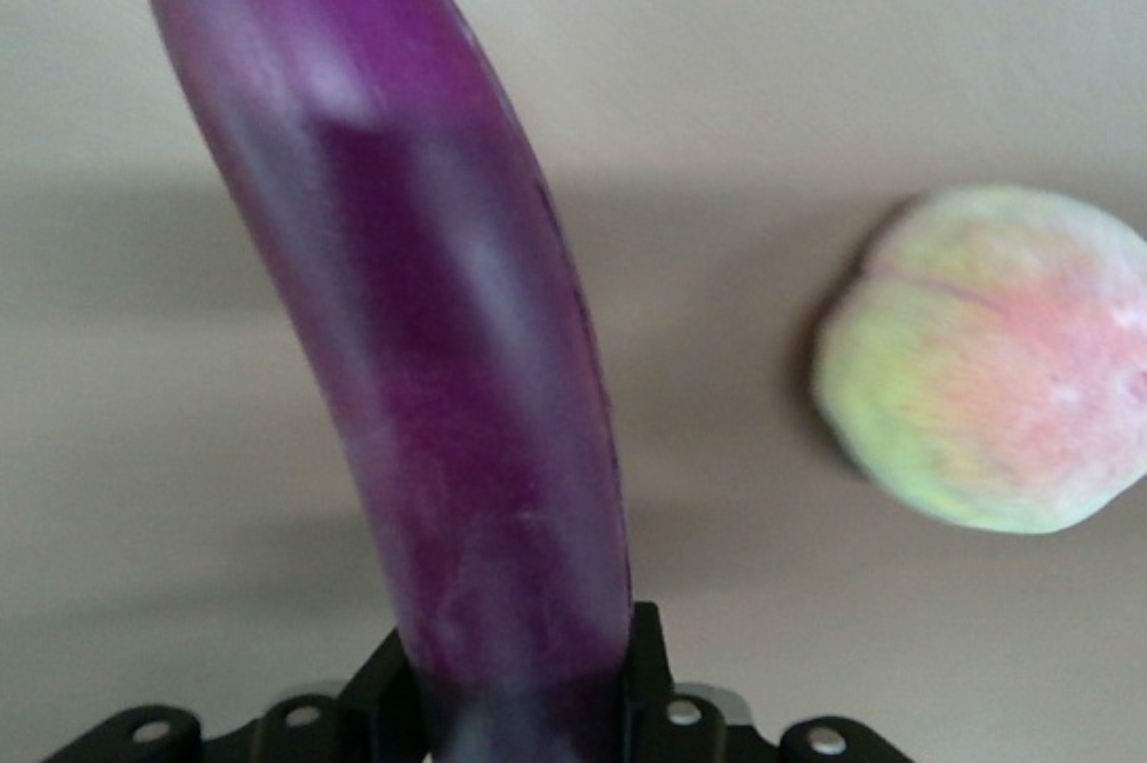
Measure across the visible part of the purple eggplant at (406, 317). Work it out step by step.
True span: about 3.7 cm
Edges: (307, 353), (569, 260)
Apparent span = sqrt((569 - 307)^2 + (353 - 260)^2) = 278 px
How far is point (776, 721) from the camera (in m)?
0.250
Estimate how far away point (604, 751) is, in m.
0.130
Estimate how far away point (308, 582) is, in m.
0.204
